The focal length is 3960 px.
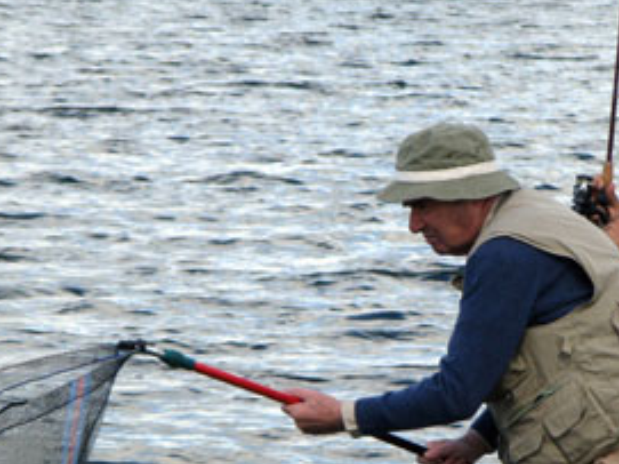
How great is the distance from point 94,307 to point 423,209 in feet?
53.2

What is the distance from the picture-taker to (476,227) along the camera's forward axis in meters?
13.1

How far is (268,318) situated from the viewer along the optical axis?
28741 mm

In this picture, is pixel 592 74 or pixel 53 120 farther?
pixel 592 74

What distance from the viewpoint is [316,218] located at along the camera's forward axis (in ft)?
123

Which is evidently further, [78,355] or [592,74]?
[592,74]

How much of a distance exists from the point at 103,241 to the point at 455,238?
69.9ft

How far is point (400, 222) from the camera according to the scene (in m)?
37.3

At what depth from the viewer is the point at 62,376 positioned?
1434 cm

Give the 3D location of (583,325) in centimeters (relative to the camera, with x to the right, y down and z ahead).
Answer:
(89, 30, 1287)

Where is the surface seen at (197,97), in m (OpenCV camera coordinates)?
(-1.59, -1.91, 56.22)

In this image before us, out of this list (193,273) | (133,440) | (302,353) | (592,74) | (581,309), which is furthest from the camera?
(592,74)

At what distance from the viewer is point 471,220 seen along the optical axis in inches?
513

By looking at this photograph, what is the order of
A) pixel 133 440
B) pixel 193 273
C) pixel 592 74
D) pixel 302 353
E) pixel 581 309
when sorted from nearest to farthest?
pixel 581 309 < pixel 133 440 < pixel 302 353 < pixel 193 273 < pixel 592 74

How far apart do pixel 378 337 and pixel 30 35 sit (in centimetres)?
4525

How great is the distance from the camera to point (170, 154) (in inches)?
1785

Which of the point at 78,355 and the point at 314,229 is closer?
the point at 78,355

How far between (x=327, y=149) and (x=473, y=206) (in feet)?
110

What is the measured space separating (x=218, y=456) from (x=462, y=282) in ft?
28.6

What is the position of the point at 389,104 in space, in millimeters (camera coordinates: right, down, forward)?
(1108, -1772, 54870)

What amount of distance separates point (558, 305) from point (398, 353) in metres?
13.9

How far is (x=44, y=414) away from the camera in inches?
565

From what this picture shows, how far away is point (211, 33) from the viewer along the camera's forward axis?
7546 centimetres
